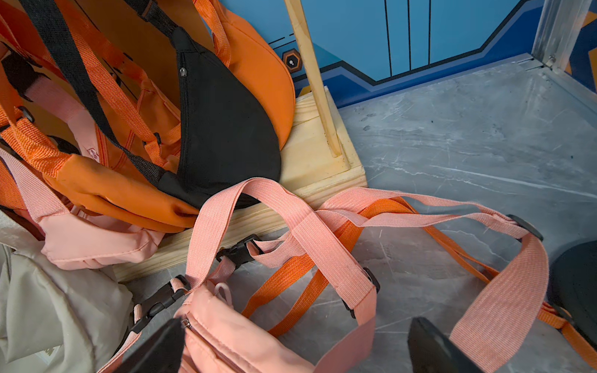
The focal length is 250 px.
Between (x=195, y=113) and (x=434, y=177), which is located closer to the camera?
(x=434, y=177)

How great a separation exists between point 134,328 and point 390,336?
0.856 feet

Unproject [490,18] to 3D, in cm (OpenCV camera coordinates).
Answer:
(34.3, -27.9, 45.1)

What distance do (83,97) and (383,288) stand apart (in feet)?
1.185

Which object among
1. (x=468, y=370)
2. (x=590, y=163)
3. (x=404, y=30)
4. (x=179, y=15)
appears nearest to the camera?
(x=468, y=370)

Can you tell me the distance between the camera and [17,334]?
273mm

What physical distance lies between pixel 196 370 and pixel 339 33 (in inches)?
20.81

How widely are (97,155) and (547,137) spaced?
2.206 ft

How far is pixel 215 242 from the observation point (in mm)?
301

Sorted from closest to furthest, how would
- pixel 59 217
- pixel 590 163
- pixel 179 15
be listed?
1. pixel 59 217
2. pixel 590 163
3. pixel 179 15

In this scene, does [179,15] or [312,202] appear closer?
[312,202]

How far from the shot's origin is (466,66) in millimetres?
506

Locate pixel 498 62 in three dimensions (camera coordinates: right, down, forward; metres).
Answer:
(0.383, -0.221, 0.483)

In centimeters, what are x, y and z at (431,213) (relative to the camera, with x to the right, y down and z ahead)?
(17.0, 3.2, 32.0)

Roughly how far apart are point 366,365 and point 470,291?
0.126 metres

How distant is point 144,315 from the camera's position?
0.961ft

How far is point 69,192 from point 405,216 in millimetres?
348

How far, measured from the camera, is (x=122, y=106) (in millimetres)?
337

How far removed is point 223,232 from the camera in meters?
0.302

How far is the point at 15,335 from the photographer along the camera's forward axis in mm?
272

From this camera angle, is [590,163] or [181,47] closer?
[590,163]

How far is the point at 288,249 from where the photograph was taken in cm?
31.4

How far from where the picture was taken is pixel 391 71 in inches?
20.55
